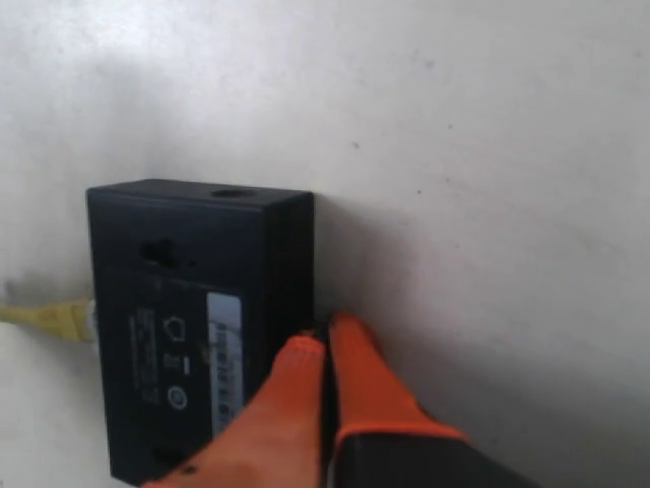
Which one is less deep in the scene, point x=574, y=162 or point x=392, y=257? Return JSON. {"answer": "point x=574, y=162"}
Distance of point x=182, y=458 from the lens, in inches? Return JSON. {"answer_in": 5.1}
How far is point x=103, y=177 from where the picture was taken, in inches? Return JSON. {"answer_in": 6.3}
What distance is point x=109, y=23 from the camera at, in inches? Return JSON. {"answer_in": 5.8}
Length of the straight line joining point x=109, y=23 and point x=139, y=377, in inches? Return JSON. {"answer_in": 4.0}
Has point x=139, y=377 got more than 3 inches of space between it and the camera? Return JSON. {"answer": true}
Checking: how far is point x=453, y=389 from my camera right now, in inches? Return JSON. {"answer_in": 4.8}
